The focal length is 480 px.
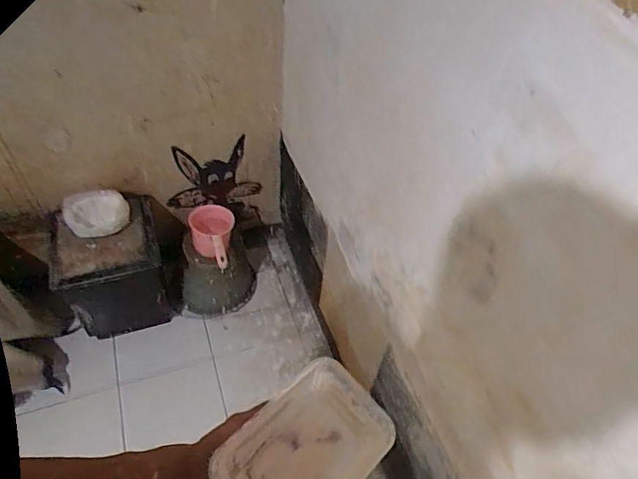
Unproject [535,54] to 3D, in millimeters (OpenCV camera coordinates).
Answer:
(223, -190, 497)

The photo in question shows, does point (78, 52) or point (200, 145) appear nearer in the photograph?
point (78, 52)

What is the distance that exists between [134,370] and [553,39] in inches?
56.82

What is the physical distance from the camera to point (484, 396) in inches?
30.76

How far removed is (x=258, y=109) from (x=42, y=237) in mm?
707

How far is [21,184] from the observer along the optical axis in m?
1.342

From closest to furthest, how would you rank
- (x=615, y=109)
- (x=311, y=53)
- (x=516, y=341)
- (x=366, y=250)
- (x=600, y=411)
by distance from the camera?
(x=615, y=109), (x=600, y=411), (x=516, y=341), (x=366, y=250), (x=311, y=53)

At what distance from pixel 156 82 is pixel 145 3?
0.733ft

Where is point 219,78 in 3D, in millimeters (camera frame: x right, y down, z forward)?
(-265, -427, 1281)

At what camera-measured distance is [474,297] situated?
0.715m

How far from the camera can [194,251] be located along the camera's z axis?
145.8cm

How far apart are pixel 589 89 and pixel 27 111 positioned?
128.1 cm

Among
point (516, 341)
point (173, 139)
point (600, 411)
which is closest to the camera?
point (600, 411)

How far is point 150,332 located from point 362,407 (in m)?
1.206

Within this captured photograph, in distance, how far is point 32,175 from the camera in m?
1.333

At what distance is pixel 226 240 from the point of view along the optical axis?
4.725 ft

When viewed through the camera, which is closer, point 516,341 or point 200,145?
point 516,341

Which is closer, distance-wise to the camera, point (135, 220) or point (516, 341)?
point (516, 341)

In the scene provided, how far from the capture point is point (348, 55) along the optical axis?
44.09 inches

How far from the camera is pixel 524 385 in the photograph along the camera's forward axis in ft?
2.135

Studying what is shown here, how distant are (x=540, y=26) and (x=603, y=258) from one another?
0.798 ft

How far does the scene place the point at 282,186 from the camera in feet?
5.482

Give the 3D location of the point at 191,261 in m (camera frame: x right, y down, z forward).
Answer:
(-0.387, 0.068, 1.465)
